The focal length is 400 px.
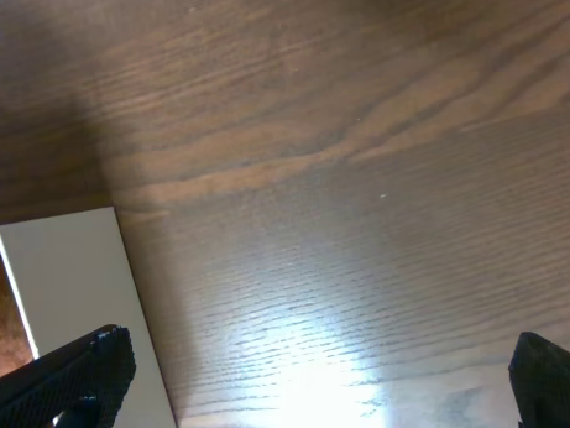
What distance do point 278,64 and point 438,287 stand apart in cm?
19.2

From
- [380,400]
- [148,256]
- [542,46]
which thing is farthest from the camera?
[148,256]

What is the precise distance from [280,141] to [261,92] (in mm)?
37

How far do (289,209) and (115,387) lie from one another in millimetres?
205

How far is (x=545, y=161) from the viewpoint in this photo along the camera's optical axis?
253mm

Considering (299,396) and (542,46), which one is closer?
(542,46)

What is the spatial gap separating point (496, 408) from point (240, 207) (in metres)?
0.237

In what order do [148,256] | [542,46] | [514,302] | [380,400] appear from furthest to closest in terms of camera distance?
[148,256], [380,400], [514,302], [542,46]

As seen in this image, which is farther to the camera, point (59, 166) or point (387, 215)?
point (59, 166)

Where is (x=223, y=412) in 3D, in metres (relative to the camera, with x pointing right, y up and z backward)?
(-0.048, -0.156, -0.318)

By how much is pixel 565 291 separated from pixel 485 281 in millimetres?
54

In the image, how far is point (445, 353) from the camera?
28.0 centimetres

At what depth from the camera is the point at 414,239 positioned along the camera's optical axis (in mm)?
276

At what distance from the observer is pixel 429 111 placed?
0.265 meters

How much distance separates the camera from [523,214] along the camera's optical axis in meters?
0.260

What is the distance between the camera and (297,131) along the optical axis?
0.283 m

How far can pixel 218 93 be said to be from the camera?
0.291 m

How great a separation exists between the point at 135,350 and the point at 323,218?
16.9cm

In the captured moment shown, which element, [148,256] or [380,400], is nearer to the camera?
[380,400]

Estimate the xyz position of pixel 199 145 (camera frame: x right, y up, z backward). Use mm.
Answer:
(-61, 50, -298)

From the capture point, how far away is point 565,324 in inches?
10.31

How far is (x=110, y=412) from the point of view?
92 mm

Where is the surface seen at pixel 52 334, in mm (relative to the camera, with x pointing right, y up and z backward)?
(-133, -69, -240)
